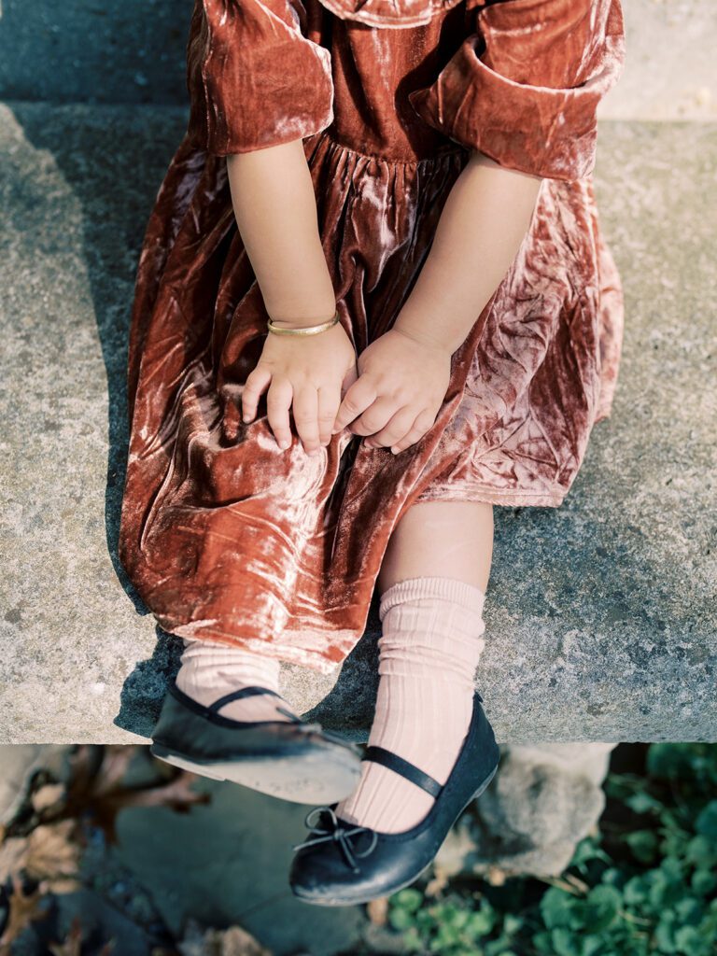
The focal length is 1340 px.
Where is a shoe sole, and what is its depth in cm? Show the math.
Position in the image: (277, 773)
Opposite edges: (149, 751), (358, 781)
Apparent size = sqrt((358 - 149)^2 + (781 - 751)^2) = 211 px
Physical size ≈ 13.4 cm
Depth = focal length * physical size / apparent size = 1340 * 13.4 / 211 = 85.1 cm
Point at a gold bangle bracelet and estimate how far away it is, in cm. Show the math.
Position in the image: (303, 329)
Opposite edges: (270, 330), (335, 323)
Apparent size = sqrt((335 - 270)^2 + (330 - 323)^2) = 65 px
Physical size ≈ 4.7 cm
Depth = focal length * physical size / apparent size = 1340 * 4.7 / 65 = 96.9 cm
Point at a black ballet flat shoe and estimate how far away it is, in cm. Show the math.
Position in the image: (256, 749)
Opposite edges: (157, 724), (358, 775)
Apparent size = sqrt((358 - 157)^2 + (775 - 724)^2) = 207 px
Physical size ≈ 13.2 cm
Depth = focal length * physical size / apparent size = 1340 * 13.2 / 207 = 85.4 cm
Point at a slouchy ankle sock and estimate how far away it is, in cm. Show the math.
Position in the image: (420, 695)
Opposite edges: (386, 831), (448, 579)
Apparent size = sqrt((448 - 386)^2 + (831 - 579)^2) = 260 px
Physical size ≈ 18.0 cm
Depth = focal length * physical size / apparent size = 1340 * 18.0 / 260 = 92.8 cm
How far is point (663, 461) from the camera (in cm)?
109.8
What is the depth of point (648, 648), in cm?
99.8
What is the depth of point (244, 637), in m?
0.91
